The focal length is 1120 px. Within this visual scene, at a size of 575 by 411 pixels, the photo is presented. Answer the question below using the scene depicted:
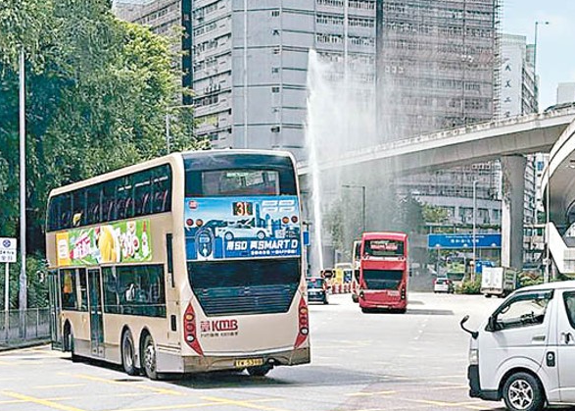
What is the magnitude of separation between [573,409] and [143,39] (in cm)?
5385

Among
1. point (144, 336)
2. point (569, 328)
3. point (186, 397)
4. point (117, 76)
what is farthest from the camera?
point (117, 76)

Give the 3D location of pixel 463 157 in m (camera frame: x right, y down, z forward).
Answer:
(12.01, -3.27, 76.08)

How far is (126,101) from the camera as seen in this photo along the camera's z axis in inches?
1763

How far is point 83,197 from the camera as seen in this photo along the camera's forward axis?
24375 mm

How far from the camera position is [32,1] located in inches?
1444

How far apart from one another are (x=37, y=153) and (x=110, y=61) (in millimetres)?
4844

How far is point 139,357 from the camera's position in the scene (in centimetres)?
2117

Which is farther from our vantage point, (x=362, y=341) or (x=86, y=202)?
(x=362, y=341)

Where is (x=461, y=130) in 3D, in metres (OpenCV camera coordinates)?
(11.62, -4.96, 74.40)

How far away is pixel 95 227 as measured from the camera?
23.5m

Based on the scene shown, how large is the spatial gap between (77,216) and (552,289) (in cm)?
1310

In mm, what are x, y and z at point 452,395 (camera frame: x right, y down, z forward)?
(2575, 2974, 17475)

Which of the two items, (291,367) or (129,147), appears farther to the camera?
(129,147)

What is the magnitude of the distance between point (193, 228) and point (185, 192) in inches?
24.5

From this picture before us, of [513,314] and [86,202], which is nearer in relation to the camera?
[513,314]

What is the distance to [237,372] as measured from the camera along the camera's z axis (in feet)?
74.0

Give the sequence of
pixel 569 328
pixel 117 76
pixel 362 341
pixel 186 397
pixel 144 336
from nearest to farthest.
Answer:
pixel 569 328
pixel 186 397
pixel 144 336
pixel 362 341
pixel 117 76

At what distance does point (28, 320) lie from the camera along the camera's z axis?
35.8 meters

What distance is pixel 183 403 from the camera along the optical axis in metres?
16.6

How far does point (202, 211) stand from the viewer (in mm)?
19177

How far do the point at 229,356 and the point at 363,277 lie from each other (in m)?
34.2

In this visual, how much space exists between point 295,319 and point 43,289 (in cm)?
2641
